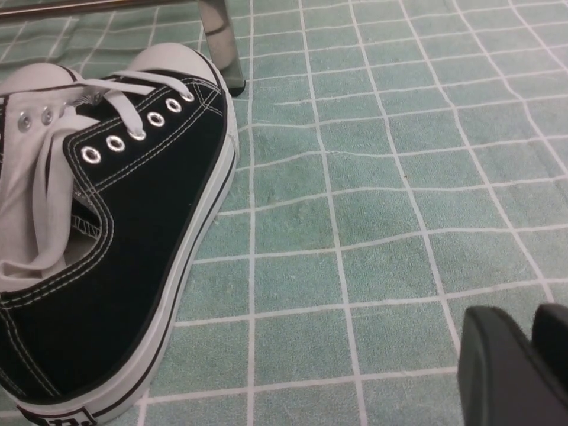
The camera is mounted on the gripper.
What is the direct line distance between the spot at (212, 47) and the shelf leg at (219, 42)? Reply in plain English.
Around 0.007 metres.

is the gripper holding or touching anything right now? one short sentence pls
No, the dark fingers at the bottom right don't appear to be holding or touching anything.

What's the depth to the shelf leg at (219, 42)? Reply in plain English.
It's about 0.416 metres away.

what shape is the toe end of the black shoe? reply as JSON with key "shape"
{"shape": "rounded"}

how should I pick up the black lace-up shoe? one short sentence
Grip it firmly by the side wall at the opening and keep the loose laces clear of the jaws.

